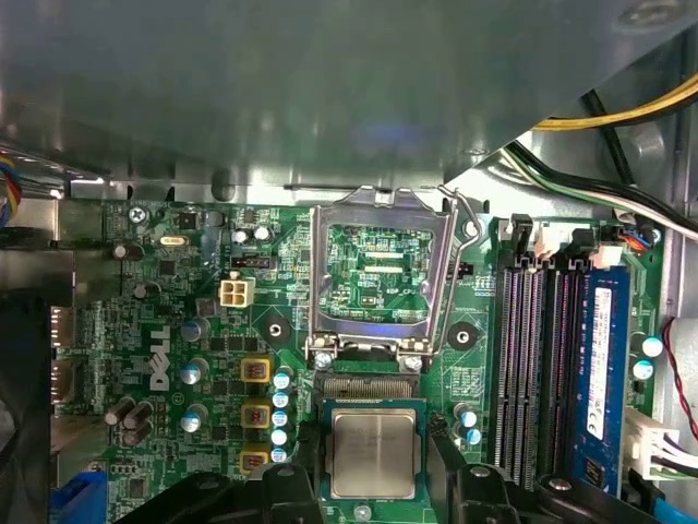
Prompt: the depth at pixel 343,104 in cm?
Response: 7.5 centimeters

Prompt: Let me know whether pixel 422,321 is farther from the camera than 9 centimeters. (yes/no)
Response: yes

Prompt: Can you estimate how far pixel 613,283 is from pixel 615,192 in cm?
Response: 4.2 centimeters

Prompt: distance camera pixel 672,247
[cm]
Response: 17.9 centimeters

